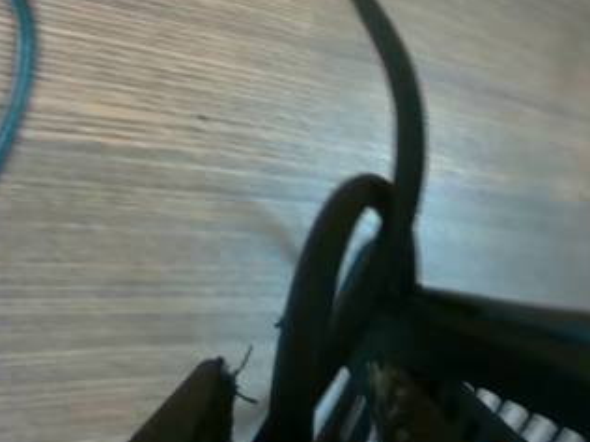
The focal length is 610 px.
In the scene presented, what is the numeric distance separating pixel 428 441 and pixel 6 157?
19.1cm

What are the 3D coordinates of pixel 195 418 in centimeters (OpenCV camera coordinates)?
(-1.2, 2.4, 7.5)

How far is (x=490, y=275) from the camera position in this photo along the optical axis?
1.124 ft

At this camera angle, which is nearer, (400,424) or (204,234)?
(400,424)

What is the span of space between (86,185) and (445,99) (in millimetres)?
182

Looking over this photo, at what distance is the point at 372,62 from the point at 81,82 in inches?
5.27

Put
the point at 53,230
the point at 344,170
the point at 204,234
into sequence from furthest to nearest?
1. the point at 344,170
2. the point at 204,234
3. the point at 53,230

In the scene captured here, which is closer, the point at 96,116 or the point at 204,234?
the point at 96,116

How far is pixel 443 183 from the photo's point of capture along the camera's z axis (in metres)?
0.32

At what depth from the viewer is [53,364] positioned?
0.23 meters

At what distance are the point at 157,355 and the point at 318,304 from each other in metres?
0.16

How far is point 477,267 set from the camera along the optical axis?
1.105 feet

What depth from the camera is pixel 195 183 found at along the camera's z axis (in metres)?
0.25

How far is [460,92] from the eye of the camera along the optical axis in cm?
31.3

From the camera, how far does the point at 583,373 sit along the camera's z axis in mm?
95

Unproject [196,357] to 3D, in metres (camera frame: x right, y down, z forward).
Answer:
(-0.041, 0.057, 0.261)

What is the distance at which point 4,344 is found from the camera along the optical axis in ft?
0.73

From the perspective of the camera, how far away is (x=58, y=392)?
0.772ft

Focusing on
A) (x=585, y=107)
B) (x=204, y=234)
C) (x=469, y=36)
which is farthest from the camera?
(x=585, y=107)

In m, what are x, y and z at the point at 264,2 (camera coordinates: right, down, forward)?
(-0.013, -0.093, 0.253)

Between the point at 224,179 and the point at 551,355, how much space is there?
17.6 cm

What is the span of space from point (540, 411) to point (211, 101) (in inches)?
7.21
